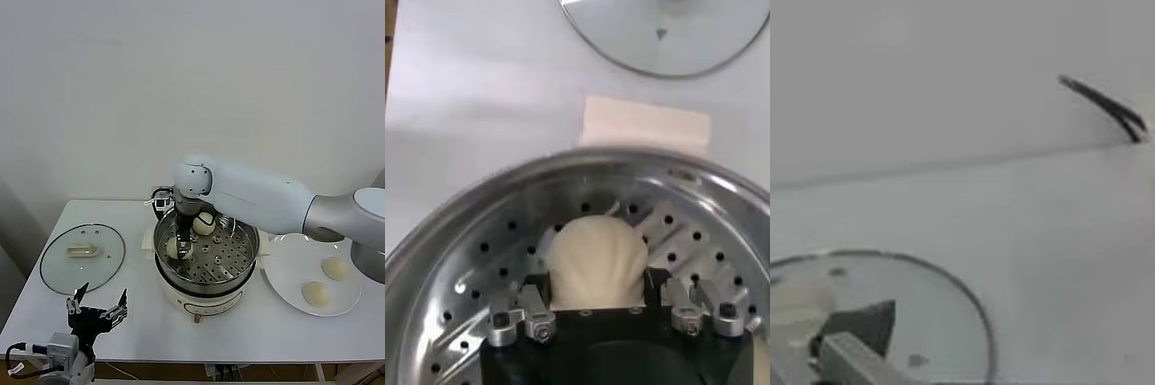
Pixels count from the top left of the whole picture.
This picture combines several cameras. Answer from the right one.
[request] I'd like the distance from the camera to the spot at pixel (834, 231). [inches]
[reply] Approximately 26.6 in.
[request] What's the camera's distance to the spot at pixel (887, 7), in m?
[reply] Depth: 0.666 m.
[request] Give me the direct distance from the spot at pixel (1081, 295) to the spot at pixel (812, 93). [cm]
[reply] 33.3 cm
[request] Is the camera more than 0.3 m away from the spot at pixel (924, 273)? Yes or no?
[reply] yes
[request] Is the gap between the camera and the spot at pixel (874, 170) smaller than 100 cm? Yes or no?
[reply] yes
